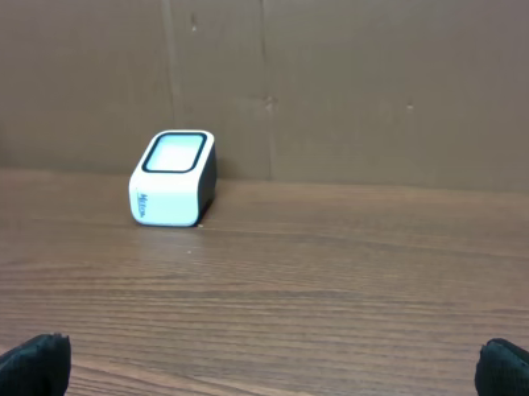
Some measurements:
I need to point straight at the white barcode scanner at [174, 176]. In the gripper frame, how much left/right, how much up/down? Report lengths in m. 0.123 m left; 0.115 m down
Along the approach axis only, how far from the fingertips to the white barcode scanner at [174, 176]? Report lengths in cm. 40.9 cm
